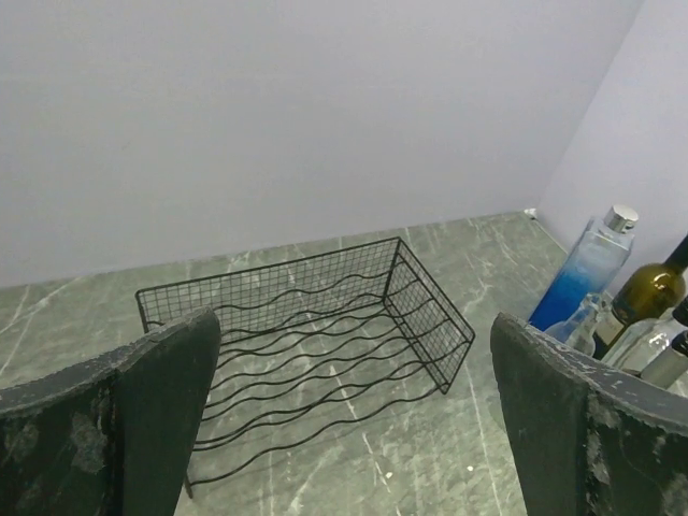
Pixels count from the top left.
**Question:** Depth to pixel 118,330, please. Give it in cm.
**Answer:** 68.6 centimetres.

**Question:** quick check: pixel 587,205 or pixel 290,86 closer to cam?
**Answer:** Pixel 290,86.

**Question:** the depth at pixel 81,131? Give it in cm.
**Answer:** 61.7 centimetres.

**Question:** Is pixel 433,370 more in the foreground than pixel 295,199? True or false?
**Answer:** True.

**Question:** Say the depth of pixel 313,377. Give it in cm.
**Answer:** 67.4 centimetres.

